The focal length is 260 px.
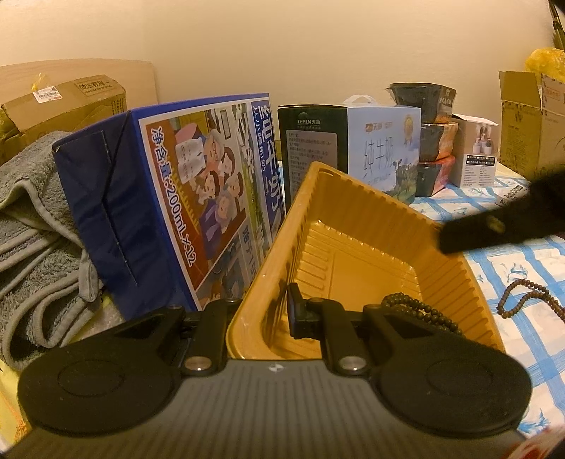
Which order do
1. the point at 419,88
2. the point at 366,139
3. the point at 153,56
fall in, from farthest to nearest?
the point at 153,56
the point at 419,88
the point at 366,139

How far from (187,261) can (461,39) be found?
1.488 meters

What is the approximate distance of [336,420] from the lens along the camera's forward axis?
0.042 m

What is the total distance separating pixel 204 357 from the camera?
0.063m

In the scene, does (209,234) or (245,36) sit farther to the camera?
(245,36)

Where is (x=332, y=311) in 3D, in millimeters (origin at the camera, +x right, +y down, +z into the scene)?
(21, 32, 91)

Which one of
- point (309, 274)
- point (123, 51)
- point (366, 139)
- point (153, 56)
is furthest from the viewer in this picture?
point (153, 56)

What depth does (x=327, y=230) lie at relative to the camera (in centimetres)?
32.3

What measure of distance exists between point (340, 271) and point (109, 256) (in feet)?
0.704

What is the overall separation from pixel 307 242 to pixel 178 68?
123.8 cm

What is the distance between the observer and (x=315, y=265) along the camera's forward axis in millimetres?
257

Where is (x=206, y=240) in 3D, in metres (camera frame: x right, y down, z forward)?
(-0.049, 0.012, 0.183)

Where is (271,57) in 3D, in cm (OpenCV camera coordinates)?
(-1.2, -75.3, 102.6)

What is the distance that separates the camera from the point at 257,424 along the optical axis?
0.137 feet

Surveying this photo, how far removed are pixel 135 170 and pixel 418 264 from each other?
13.24 inches

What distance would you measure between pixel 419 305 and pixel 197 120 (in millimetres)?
265

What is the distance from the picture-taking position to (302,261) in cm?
25.2

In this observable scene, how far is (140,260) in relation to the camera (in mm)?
156

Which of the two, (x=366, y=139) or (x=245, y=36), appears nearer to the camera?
(x=366, y=139)

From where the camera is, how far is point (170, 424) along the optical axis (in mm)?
38

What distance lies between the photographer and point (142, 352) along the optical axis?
0.060 meters

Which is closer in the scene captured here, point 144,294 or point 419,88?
point 144,294

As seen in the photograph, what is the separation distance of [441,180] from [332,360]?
25.17 inches
